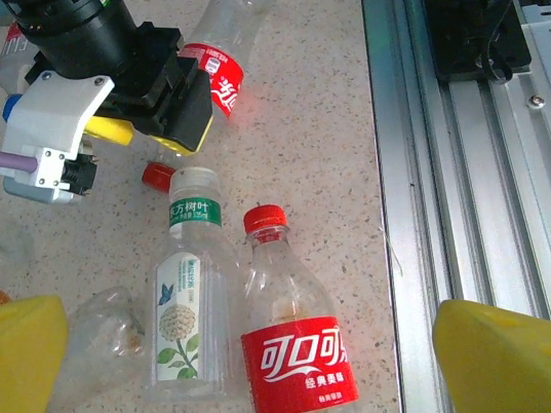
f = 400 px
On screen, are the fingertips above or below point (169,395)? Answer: In the picture, the fingertips are above point (169,395).
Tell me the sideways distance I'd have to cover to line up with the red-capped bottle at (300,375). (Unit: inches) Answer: It comes to 1.1 in to the right.
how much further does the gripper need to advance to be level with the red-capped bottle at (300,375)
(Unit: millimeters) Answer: About 76 mm.
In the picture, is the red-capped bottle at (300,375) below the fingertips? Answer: Yes.
